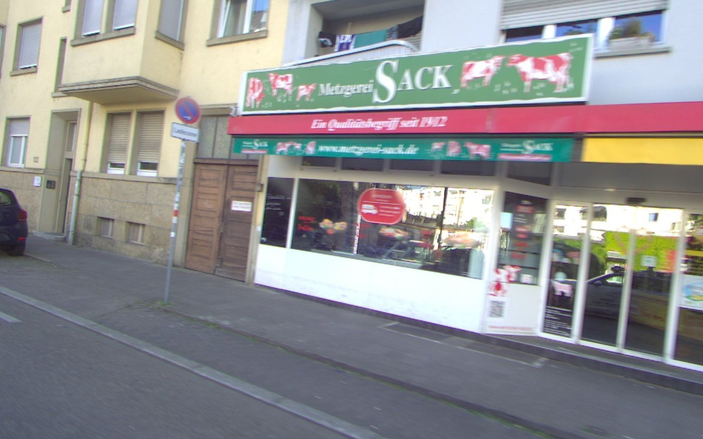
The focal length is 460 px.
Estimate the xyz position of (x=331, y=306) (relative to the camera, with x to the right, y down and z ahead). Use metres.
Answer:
(-0.36, 1.54, 8.54)

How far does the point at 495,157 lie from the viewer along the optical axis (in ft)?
19.5

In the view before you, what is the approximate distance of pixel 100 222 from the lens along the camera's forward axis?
13615 mm

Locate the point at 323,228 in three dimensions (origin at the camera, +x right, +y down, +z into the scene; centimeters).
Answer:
(-52, 16, 888)

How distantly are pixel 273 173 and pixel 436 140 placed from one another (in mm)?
4314

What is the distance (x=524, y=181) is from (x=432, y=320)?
2.89m

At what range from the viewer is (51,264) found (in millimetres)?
10459

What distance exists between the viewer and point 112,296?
784cm

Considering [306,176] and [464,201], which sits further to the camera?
[464,201]

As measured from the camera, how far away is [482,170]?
727 centimetres

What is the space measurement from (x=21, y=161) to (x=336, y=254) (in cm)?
1414

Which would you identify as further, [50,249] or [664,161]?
[50,249]

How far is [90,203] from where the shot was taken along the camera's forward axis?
45.1 feet

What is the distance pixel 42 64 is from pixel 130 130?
235 inches

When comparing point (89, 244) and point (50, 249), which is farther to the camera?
point (89, 244)

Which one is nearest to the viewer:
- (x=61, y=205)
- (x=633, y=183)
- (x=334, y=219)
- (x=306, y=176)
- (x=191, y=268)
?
(x=633, y=183)

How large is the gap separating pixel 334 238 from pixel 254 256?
190cm

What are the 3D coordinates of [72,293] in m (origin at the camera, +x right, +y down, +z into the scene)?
(-4.47, 1.16, 7.81)

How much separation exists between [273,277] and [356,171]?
2787 mm

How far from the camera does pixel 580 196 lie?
23.0ft

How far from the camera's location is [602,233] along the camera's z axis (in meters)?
15.4

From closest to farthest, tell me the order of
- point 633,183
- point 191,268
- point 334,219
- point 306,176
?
point 633,183, point 306,176, point 334,219, point 191,268

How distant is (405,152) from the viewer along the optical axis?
6721 millimetres
